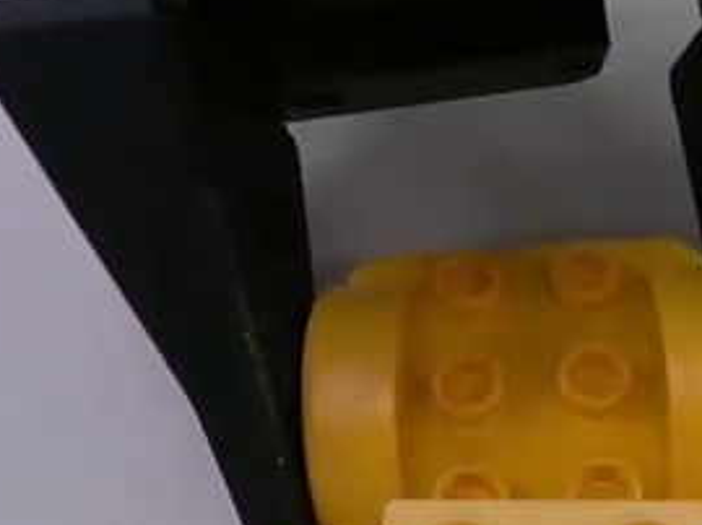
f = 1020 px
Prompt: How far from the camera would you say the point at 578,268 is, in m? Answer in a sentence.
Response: Relative to the camera, the point at 578,268 sits at a depth of 0.125 m.

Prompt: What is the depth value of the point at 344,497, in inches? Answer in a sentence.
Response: The z-distance from the camera to the point at 344,497 is 4.7 in.

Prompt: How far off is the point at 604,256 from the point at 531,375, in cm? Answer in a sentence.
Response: The 3D distance between the point at 531,375 and the point at 604,256 comes to 1.9 cm.

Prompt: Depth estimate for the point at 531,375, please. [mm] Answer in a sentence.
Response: The distance between the lens and the point at 531,375 is 120 mm.

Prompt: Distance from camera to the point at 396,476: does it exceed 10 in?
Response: Nope.

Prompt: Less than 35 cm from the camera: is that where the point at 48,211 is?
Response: Yep.

